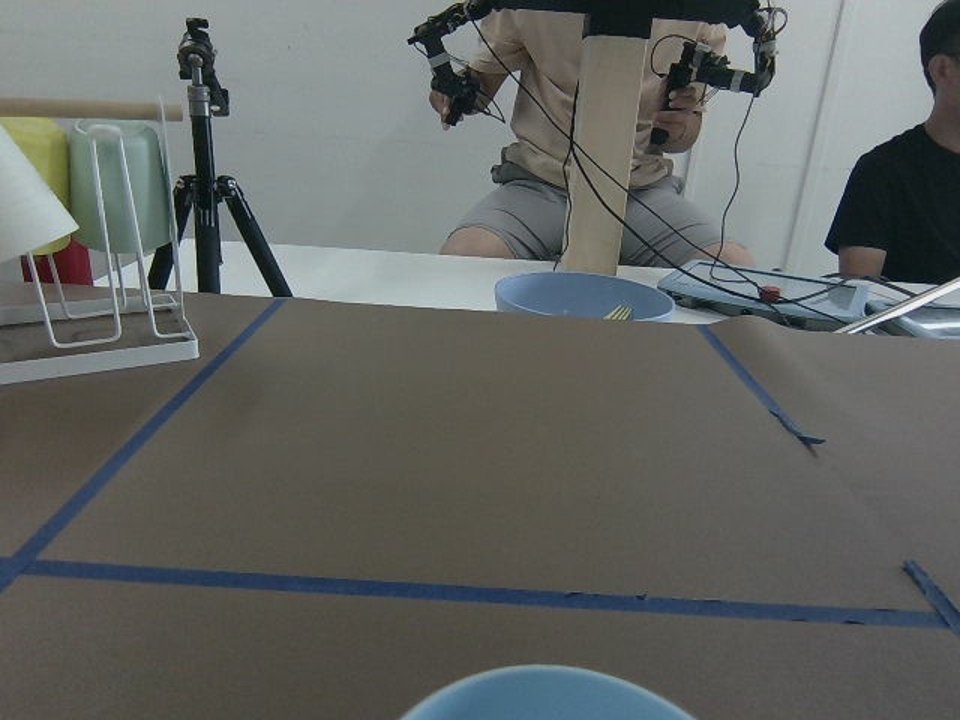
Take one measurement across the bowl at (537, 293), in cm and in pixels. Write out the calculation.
Actual span ≈ 19.7 cm
Edges: (495, 290), (670, 298)
Apparent span = √((670 - 495)² + (298 - 290)²) = 175 px
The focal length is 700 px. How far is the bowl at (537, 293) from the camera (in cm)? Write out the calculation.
Depth = focal length × actual span / apparent span = 700 × 19.7 / 175 = 78.8 cm
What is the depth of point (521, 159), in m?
1.62
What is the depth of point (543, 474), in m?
0.39
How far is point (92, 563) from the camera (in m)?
0.30
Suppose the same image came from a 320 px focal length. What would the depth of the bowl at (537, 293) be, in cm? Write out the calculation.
Depth = focal length × actual span / apparent span = 320 × 19.7 / 175 = 36.0 cm
